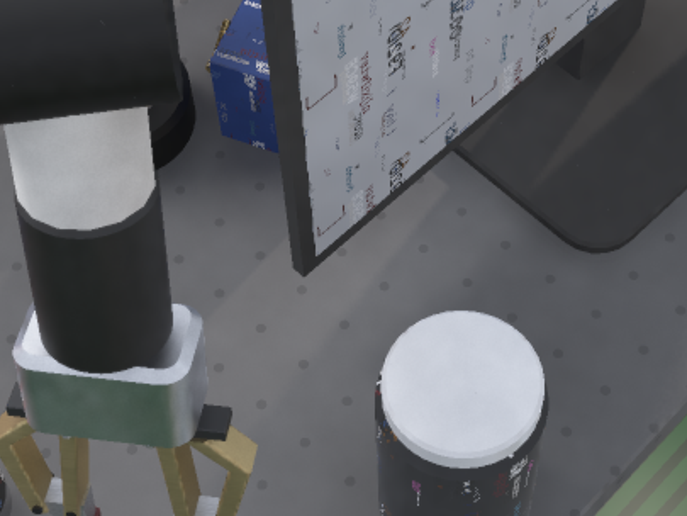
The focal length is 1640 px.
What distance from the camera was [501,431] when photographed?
705mm

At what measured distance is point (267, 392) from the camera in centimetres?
87.7

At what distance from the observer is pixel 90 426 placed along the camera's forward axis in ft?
2.069

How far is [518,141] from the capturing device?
939 millimetres

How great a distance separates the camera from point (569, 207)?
916 mm

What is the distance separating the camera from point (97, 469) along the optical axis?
85.9 cm

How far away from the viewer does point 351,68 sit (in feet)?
2.357

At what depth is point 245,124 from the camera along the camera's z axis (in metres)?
0.939

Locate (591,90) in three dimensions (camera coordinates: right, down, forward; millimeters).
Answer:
(144, -97, 955)

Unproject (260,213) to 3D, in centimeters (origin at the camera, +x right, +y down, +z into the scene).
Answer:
(-4.7, -2.6, 93.3)

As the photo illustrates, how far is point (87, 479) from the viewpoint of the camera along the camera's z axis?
0.699m
